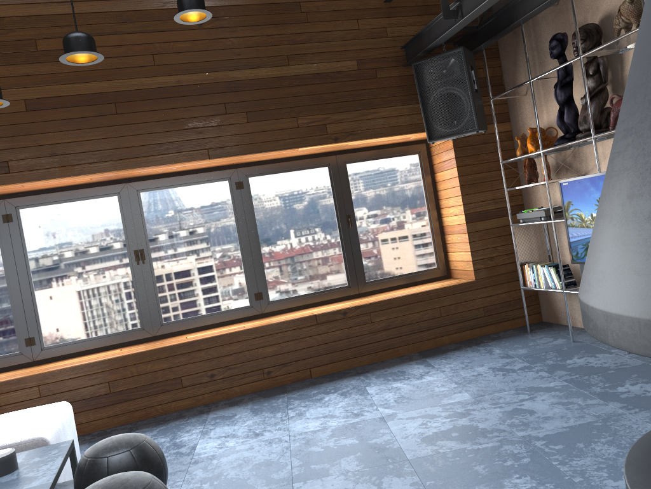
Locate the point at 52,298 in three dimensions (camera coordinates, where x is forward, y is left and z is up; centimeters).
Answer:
(470, 227, -46)

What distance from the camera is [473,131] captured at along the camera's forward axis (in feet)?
15.0

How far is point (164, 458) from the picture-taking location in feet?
8.50

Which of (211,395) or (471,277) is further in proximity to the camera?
(471,277)

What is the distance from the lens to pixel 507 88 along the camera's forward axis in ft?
17.7

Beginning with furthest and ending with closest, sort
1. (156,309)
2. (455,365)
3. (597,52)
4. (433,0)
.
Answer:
(433,0) → (156,309) → (455,365) → (597,52)

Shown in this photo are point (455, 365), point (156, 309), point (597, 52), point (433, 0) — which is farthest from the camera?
point (433, 0)

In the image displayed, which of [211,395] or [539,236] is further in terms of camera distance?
[539,236]

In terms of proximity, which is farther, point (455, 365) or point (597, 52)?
point (455, 365)

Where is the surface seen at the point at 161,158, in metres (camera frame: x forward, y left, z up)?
(4.51, 1.32, 0.68)

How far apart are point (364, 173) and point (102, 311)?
8.84 feet

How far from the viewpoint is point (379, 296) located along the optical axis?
5.27 metres

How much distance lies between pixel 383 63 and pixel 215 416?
3314mm

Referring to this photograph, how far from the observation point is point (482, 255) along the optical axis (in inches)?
209

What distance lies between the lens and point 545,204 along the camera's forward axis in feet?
16.9

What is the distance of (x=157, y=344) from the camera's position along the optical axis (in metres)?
4.67

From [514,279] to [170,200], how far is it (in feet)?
10.8

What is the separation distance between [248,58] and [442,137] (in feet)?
5.75

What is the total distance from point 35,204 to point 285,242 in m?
2.13

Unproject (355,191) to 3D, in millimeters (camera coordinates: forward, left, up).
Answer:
(5469, -293, 504)

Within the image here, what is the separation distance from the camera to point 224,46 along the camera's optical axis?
4.67m

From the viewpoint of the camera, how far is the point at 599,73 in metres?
4.13

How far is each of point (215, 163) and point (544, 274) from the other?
2.99 meters
